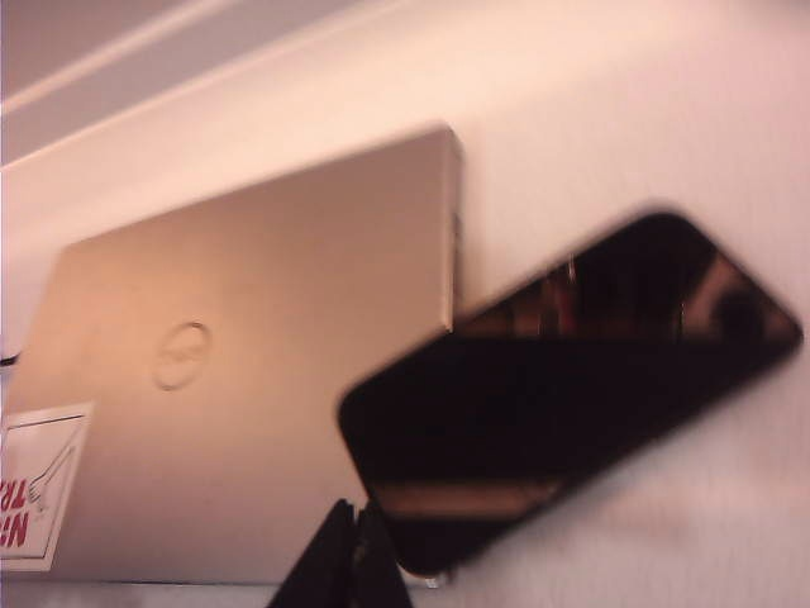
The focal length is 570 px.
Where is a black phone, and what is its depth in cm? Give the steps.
Pixel: (473, 433)
Opposite edges: (371, 497), (740, 268)
Apparent size = √((740 - 371)² + (497 - 268)²) = 434 px
True size ≈ 16.6 cm
Depth = focal length × true size / apparent size = 570 × 16.6 / 434 = 21.8 cm
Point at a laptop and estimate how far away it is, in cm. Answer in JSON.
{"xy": [215, 323], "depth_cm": 32.3}
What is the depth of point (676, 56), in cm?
29.2
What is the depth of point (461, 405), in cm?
22.9
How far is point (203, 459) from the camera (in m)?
0.284
